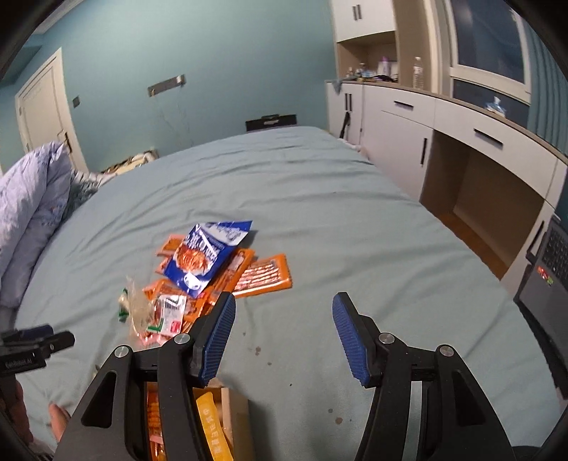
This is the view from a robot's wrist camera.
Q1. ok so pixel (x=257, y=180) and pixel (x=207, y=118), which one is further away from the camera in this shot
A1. The more distant is pixel (x=207, y=118).

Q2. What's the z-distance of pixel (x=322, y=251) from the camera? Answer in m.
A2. Its depth is about 0.362 m.

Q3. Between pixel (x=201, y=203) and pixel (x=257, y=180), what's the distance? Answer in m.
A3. Just about 0.162 m.

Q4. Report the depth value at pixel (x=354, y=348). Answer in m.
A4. Depth: 0.080 m.

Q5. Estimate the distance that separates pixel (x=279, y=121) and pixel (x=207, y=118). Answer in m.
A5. Close to 0.607 m.

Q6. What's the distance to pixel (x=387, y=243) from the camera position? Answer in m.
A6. I'd estimate 0.358 m.

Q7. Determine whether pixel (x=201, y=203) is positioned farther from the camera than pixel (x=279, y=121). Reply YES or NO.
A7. NO

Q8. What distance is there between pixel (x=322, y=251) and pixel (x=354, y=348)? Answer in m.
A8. Around 0.286 m, point to point.

